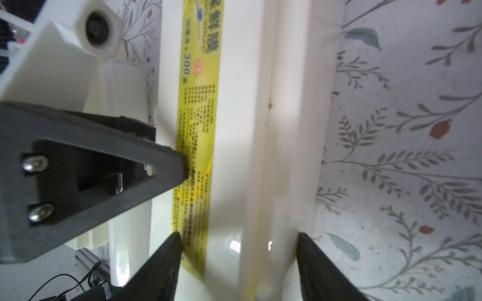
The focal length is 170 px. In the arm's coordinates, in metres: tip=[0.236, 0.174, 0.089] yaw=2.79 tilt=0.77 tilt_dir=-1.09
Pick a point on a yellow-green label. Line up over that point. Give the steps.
Yellow-green label: at (203, 11)
Where the gripper would land: (239, 243)
Error right in the picture ~ -0.009 m
Error up in the picture ~ 0.116 m
Picture right, in the arm's axes = (cos(yaw), sin(yaw)) = (cos(2.79), sin(2.79)) = (-0.939, 0.344)
Picture up, in the arm's axes = (-sin(yaw), cos(yaw)) = (-0.344, -0.939)
Move = error right * picture right + error up * picture up = -0.009 * (-0.939, 0.344) + 0.116 * (-0.344, -0.939) = (-0.031, -0.112) m
Goal = tip + move = (0.236, 0.174) + (-0.031, -0.112) = (0.205, 0.062) m
Length of the move = sqrt((-0.031)**2 + (-0.112)**2) = 0.116 m
Lined up already (within 0.02 m)? 0.116 >= 0.02, so no
